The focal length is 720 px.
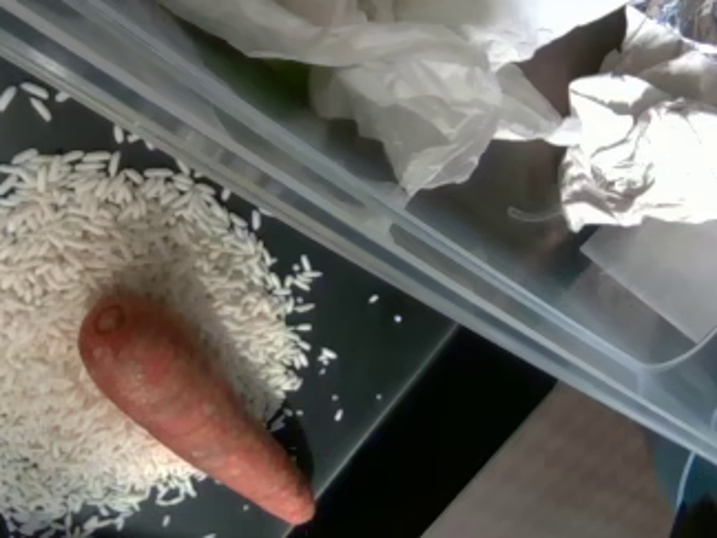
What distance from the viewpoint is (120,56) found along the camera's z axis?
156 mm

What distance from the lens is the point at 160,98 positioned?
0.165 metres

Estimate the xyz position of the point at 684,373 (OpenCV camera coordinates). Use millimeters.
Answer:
(97, 31, 216)

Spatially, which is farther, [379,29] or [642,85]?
[642,85]

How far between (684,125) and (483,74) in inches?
2.87

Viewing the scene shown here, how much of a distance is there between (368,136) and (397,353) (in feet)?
0.350

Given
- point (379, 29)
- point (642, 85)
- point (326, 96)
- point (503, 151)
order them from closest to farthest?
point (379, 29) < point (326, 96) < point (642, 85) < point (503, 151)

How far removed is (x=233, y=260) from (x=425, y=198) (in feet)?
0.205

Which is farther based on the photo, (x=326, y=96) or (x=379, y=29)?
(x=326, y=96)

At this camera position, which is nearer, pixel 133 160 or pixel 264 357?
pixel 133 160

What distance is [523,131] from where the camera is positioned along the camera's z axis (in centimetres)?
18.7

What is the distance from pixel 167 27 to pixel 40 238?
0.065 metres

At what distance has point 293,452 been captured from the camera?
0.263 metres

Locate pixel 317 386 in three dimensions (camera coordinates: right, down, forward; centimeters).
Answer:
(-1.5, 4.1, 25.1)

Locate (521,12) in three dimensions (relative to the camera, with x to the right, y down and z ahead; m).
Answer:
(0.034, -0.054, 0.154)

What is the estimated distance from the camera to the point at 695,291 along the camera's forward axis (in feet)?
0.745

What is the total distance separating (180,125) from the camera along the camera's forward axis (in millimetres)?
172

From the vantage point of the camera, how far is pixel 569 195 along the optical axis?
8.95 inches

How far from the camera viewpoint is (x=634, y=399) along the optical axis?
158mm

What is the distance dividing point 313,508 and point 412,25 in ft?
0.592

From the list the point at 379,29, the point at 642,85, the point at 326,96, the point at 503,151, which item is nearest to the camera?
the point at 379,29

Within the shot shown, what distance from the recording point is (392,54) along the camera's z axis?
5.81 inches

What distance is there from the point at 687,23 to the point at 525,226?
0.332 ft
